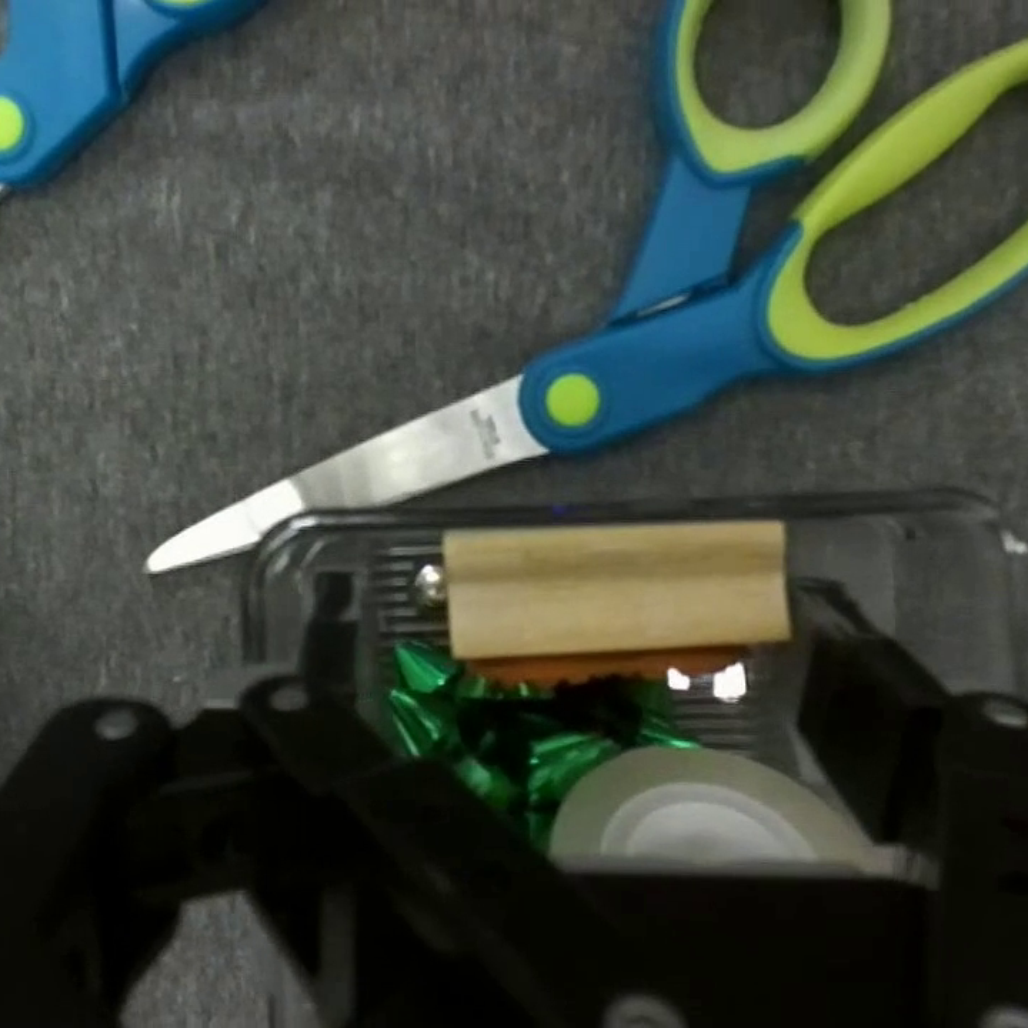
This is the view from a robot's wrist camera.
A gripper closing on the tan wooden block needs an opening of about 0.019 m.
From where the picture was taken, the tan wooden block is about 0.162 m away.
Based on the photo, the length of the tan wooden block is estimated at 0.052 m.
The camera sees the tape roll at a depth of 0.174 m.
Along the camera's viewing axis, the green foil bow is 0.194 m out.
